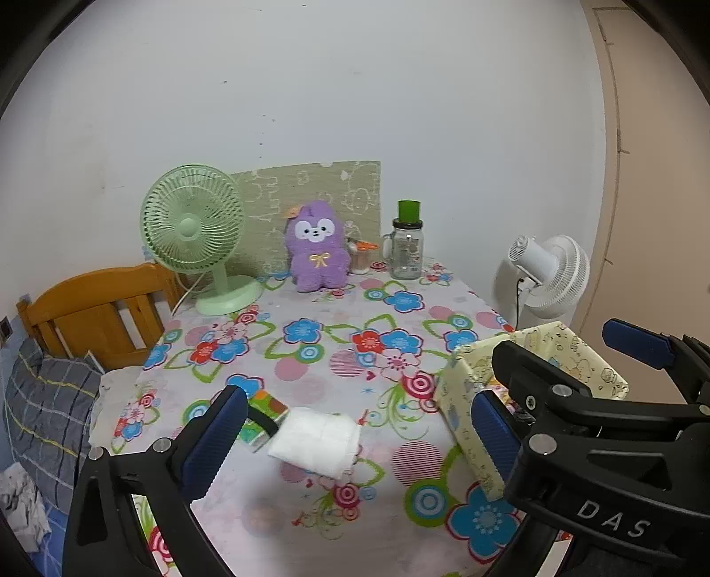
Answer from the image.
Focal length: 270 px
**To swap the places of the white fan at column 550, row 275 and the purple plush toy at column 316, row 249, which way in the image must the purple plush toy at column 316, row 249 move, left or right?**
right

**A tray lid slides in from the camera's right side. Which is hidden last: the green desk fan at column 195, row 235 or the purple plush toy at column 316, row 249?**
the green desk fan

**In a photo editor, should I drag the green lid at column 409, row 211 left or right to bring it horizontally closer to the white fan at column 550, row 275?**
right

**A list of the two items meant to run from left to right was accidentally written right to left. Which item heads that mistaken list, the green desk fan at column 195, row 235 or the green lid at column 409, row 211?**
the green lid

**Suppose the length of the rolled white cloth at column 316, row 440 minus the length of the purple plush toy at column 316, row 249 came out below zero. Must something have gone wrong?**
no

